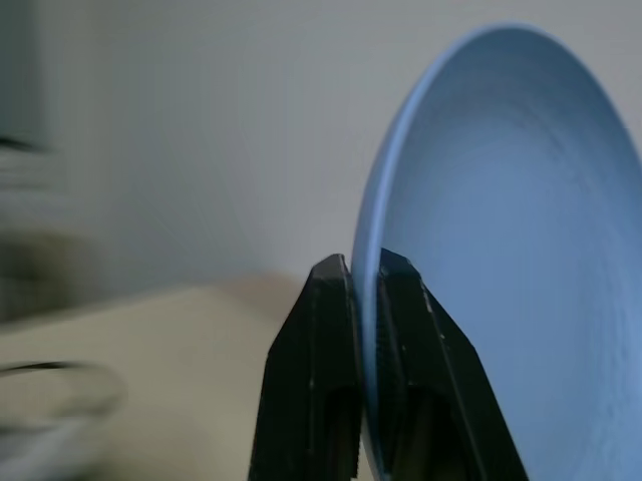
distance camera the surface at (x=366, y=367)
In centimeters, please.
About 6.9 cm
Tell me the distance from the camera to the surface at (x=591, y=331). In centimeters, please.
About 17.3 cm
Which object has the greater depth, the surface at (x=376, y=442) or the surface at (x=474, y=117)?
The surface at (x=474, y=117)
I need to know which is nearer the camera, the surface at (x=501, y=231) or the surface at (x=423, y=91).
The surface at (x=423, y=91)
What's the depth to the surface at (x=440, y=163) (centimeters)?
About 12.2 cm
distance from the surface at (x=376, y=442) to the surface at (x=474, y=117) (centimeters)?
About 10.7 cm
